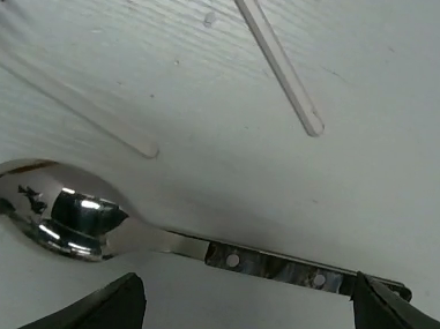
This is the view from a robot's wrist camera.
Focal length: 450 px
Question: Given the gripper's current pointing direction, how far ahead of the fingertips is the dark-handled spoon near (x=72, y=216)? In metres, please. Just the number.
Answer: 0.050

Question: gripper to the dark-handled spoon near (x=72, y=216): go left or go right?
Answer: left

